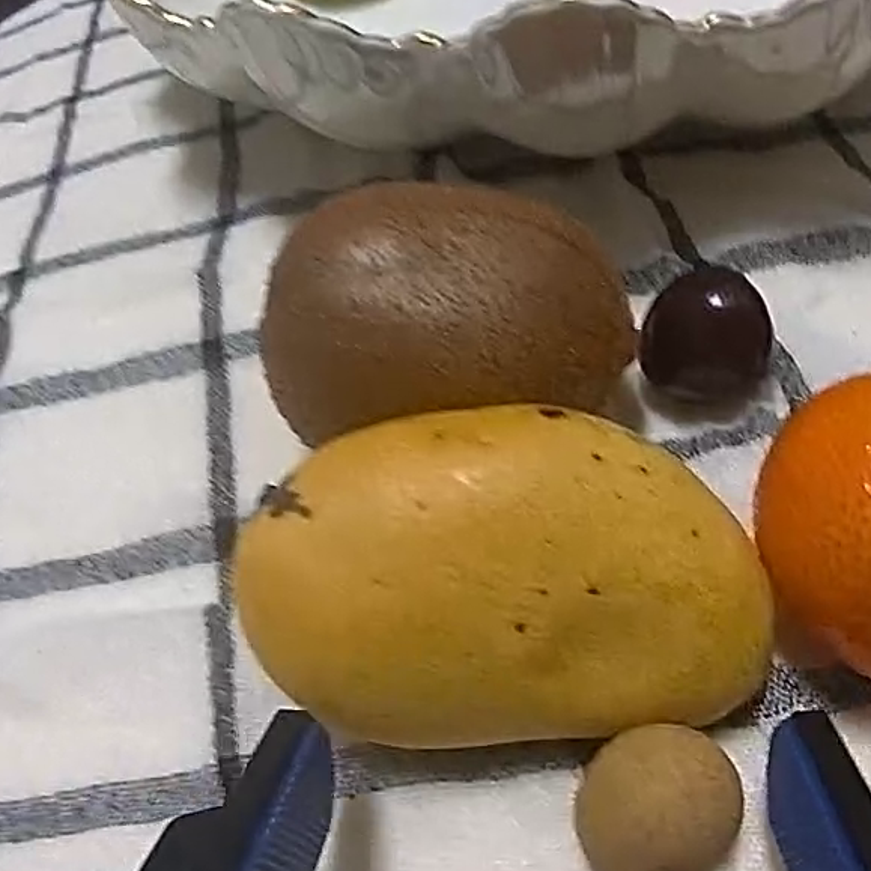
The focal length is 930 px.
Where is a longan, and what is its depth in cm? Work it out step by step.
Pixel: (659, 804)
Opposite edges: (574, 816), (744, 794)
Span in pixels = sqrt((744 - 574)**2 + (816 - 794)**2) = 171 px
True span ~ 2.3 cm
Distance from the camera = focal length * true span / span in pixels = 930 * 2.3 / 171 = 12.5 cm
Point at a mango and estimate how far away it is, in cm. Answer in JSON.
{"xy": [501, 578], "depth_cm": 11.8}
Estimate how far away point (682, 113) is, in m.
0.19
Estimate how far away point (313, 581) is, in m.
0.12
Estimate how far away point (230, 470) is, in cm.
17.7
